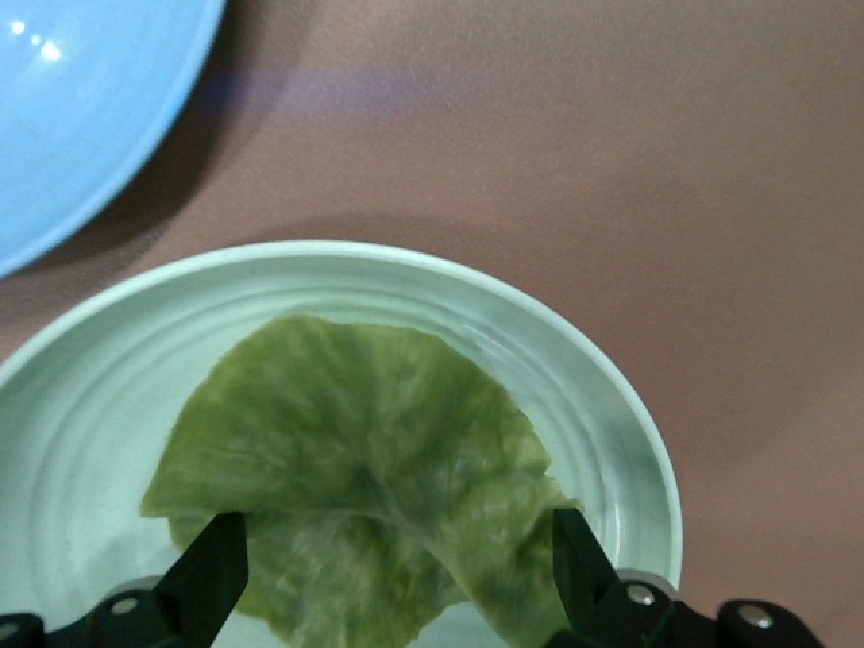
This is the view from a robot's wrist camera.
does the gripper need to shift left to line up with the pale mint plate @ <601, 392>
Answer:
No
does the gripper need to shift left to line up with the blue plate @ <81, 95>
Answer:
Yes
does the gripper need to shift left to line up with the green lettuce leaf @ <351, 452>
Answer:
Yes
